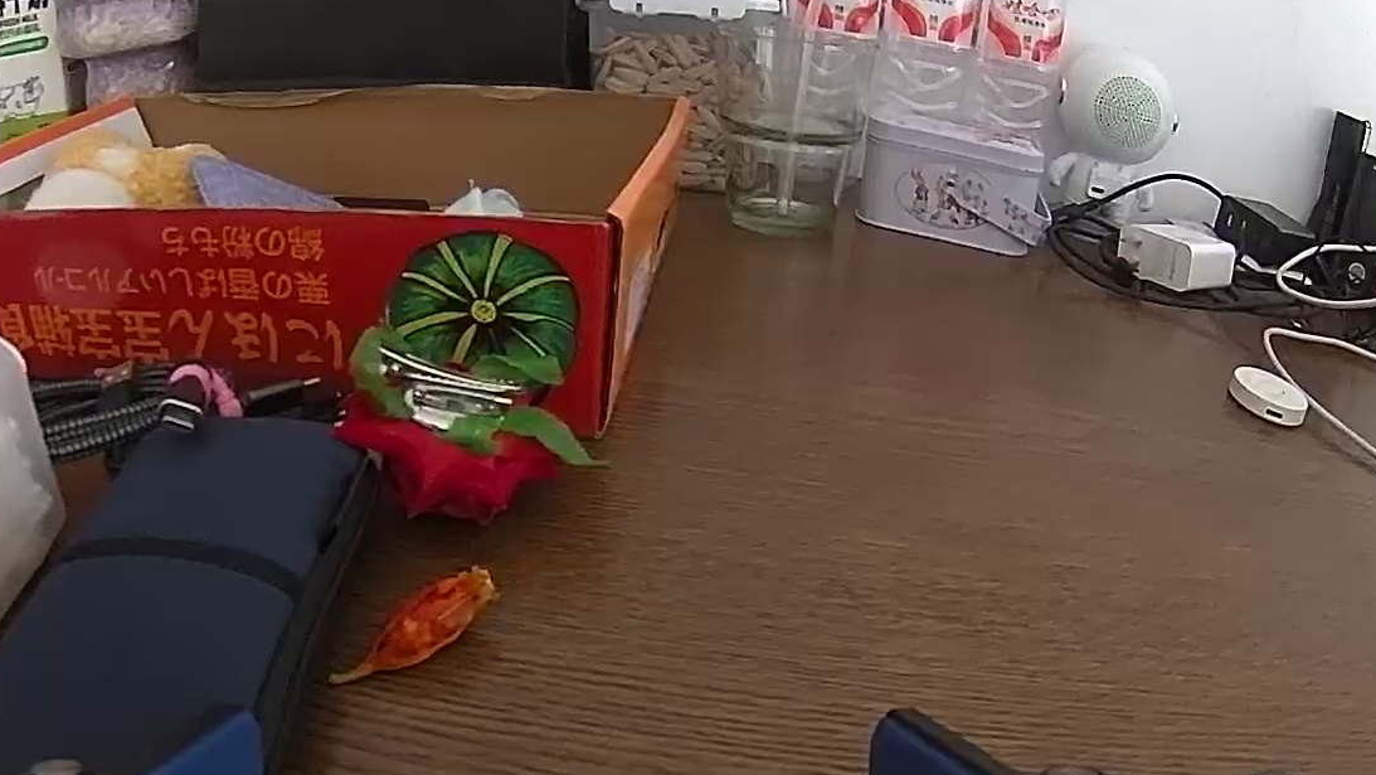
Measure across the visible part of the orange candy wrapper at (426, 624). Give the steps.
Real span ≈ 3.5 cm
Edges: (376, 674), (484, 567)
Apparent span = √((484 - 376)² + (674 - 567)²) = 152 px
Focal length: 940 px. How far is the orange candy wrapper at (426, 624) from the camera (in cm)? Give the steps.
Distance = focal length · real span / apparent span = 940 · 3.5 / 152 = 21.6 cm
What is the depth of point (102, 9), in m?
0.522
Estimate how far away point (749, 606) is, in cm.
22.9
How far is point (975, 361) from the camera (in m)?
0.356
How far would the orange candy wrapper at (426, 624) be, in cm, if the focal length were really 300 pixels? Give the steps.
Distance = focal length · real span / apparent span = 300 · 3.5 / 152 = 6.9 cm
